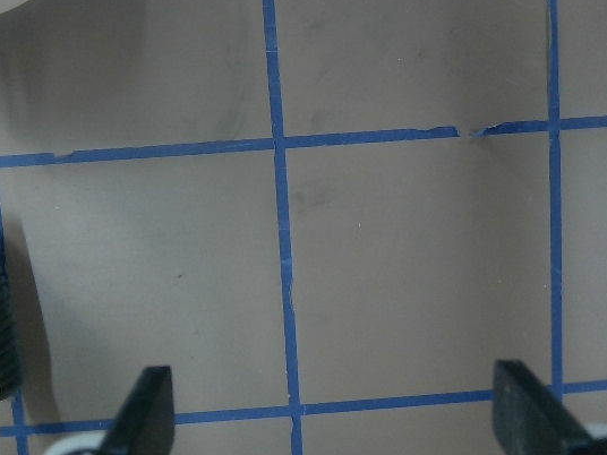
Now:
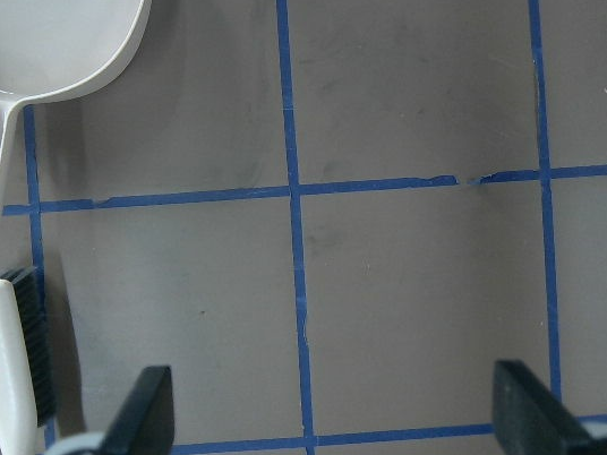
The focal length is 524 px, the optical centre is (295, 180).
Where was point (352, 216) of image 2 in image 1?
[343, 172]
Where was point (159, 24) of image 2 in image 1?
out of view
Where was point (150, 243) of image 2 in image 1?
[119, 202]
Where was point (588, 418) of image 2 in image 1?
[589, 383]
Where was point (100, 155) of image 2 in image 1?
[60, 104]
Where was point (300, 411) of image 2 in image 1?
[286, 379]
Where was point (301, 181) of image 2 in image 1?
[287, 133]
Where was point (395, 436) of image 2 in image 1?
[387, 404]
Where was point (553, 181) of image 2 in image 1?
[562, 133]
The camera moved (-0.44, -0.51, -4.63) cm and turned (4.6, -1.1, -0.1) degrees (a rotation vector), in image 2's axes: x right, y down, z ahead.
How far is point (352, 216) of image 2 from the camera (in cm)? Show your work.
Same point in image 1: (343, 172)
Lens distortion: small
With the camera's turn undone = (343, 172) rotated by (-4.6, 1.1, 0.1) degrees = (353, 214)
Disparity in y = 214 - 216 = -2 px, too small to triangulate
Depth ≈ 49.4 cm
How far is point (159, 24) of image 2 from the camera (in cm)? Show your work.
Same point in image 1: out of view, so can't triangulate
Depth ≈ 49.1 cm
